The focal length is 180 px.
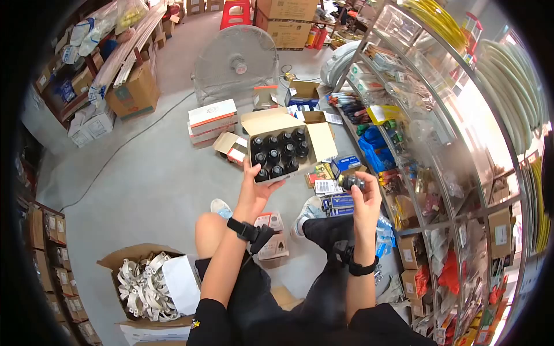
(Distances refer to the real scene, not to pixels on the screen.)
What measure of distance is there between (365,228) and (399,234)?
2.950 ft

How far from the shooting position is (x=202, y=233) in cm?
38.2

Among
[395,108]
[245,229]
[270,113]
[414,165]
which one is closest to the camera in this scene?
[245,229]

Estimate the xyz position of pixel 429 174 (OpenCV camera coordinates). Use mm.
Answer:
(780, -3, 720)

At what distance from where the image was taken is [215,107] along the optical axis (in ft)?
2.94

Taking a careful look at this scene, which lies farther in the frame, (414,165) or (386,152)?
(386,152)

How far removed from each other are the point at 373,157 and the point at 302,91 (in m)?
0.64

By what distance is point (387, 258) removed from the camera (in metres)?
0.96

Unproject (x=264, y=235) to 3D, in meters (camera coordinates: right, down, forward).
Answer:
(-0.044, 0.128, 0.365)

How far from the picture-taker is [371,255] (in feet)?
0.97

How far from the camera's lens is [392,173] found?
1004 mm

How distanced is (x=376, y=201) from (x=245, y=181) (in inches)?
9.95

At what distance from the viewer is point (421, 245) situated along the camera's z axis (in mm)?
840

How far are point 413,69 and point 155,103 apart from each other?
165.0cm

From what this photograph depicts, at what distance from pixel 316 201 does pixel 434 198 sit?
69.9cm

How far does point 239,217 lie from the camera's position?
34.3cm

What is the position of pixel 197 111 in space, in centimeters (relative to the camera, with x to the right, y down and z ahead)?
(-48.3, -35.9, 85.9)

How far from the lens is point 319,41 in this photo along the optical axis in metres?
1.48

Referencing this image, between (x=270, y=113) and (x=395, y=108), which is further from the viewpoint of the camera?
(x=395, y=108)

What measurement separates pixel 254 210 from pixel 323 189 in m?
0.72

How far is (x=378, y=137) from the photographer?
1.01 m

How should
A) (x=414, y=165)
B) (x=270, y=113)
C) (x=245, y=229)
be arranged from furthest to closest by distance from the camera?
(x=414, y=165), (x=270, y=113), (x=245, y=229)
